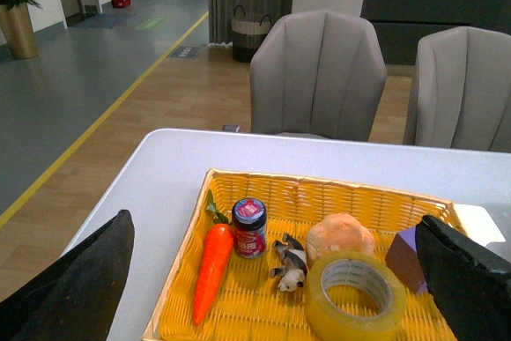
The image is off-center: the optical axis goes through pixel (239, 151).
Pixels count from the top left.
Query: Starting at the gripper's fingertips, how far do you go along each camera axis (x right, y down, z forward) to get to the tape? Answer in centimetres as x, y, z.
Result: [10.9, 17.0, 26.2]
